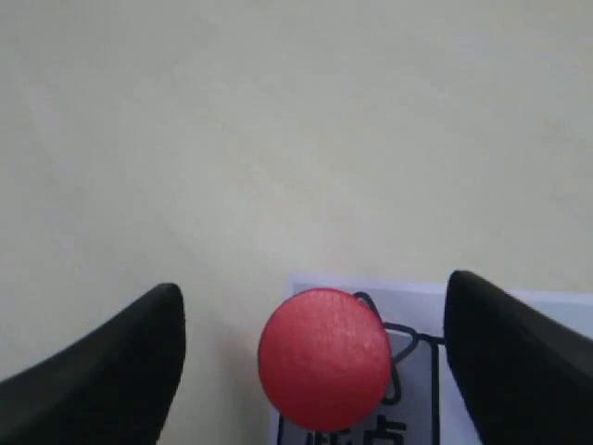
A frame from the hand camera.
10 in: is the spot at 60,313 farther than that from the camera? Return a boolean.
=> false
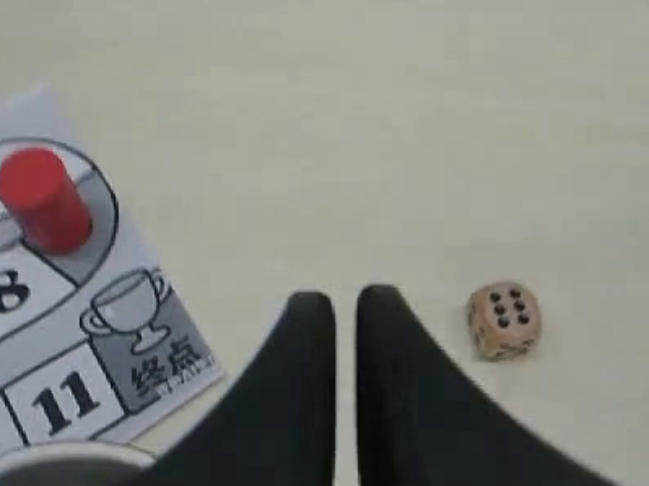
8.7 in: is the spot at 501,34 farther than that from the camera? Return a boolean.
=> true
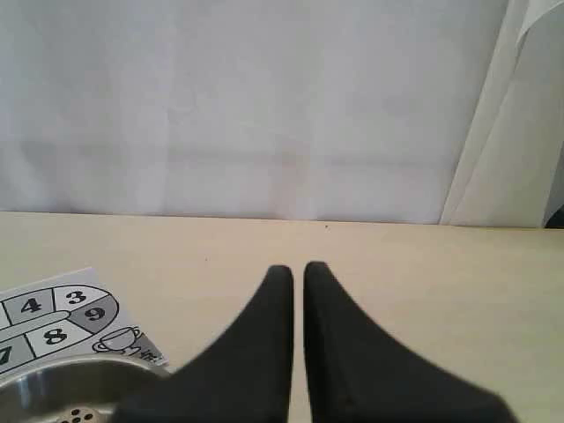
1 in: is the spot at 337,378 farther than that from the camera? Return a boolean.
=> true
